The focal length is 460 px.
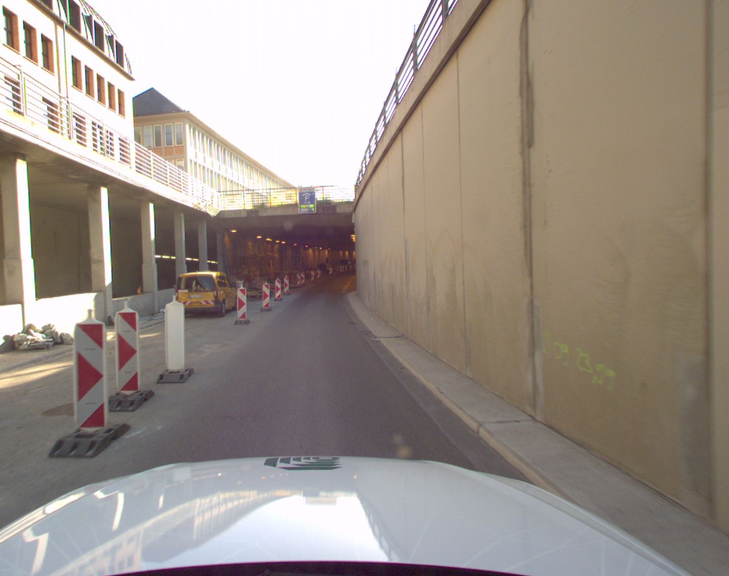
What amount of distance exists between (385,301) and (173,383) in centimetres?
850

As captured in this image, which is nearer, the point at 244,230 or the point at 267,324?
the point at 267,324

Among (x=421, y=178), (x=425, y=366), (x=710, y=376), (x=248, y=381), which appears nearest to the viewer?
(x=710, y=376)

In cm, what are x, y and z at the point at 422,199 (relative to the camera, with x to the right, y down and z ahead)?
(101, -164, 892)

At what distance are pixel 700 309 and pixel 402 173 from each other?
27.1 ft

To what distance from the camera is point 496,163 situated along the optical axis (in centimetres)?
553

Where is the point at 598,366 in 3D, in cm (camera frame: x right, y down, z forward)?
(176, 59, 388)

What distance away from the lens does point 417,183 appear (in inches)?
364

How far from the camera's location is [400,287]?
11580 mm

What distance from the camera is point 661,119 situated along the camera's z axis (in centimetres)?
313

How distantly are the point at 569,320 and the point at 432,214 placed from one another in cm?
430

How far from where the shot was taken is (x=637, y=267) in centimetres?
341

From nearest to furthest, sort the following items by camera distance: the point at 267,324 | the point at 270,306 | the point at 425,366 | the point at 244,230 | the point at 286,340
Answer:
the point at 425,366 < the point at 286,340 < the point at 267,324 < the point at 270,306 < the point at 244,230

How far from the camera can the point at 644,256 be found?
3.35 m

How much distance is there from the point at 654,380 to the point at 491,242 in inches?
107

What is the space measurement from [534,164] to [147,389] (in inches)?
204

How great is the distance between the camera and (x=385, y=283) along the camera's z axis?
1417cm

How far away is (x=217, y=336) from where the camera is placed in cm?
1178

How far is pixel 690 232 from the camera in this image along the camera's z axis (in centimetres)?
296

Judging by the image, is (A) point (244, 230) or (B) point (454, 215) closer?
(B) point (454, 215)

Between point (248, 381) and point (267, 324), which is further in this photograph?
point (267, 324)

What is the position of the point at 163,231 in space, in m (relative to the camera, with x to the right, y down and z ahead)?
(-14.58, -4.04, 31.11)

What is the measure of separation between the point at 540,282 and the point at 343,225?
26.4 meters
